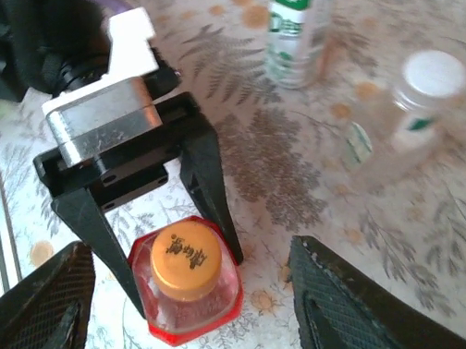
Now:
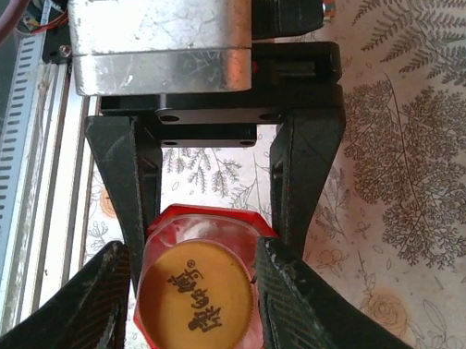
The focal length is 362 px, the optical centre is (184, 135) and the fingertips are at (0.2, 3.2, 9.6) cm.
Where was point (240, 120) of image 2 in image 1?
[155, 160]
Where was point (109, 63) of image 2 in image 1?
[85, 139]
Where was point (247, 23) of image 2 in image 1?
[147, 93]
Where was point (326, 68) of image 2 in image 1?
[190, 107]
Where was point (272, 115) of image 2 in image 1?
[173, 148]
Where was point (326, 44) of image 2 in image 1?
[184, 94]
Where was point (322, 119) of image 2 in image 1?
[203, 135]
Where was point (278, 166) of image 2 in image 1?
[192, 182]
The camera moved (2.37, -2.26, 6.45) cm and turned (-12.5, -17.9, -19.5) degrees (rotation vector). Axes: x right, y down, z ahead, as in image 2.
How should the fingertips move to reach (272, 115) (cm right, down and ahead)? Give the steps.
Same point in image 1: (173, 148)
Lens distortion: small
Without the rotation = (173, 148) rotated by (12.5, 17.9, 19.5) degrees = (298, 83)
Disparity in y = 83 - 115 = -32 px
Pixels from centre = 83 - 135 = -52 px
Depth = (focal length × move down - pixels from centre × move ahead) / disparity = (362 × (-2.26) - (-52) × 6.45) / (-32) = (-818.12 - (-335.4)) / (-32) = -482.72 / (-32) = 15.1 cm
Right of the camera = (x - centre x) × depth / focal length = (272 - 184) × 15.1 / 362 = 3.7 cm
Down from the camera = (y - centre y) × depth / focal length = (115 - 135) × 15.1 / 362 = -0.8 cm
From the fingertips = (right, down, depth) - fingertips = (3.7, -0.8, 15.1) - (0.2, 3.2, 9.6) = (3.5, -4.0, 5.5) cm
Between the fingers? no
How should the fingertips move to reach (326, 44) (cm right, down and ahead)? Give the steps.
Same point in image 1: (184, 94)
Lens distortion: too large to triangulate
Estimated depth ≈ 13.7 cm
Right of the camera = (x - centre x) × depth / focal length = (326 - 184) × 13.7 / 362 = 5.4 cm
Down from the camera = (y - centre y) × depth / focal length = (44 - 135) × 13.7 / 362 = -3.4 cm
From the fingertips = (right, down, depth) - fingertips = (5.4, -3.4, 13.7) - (0.2, 3.2, 9.6) = (5.2, -6.6, 4.1) cm
Between the fingers? no
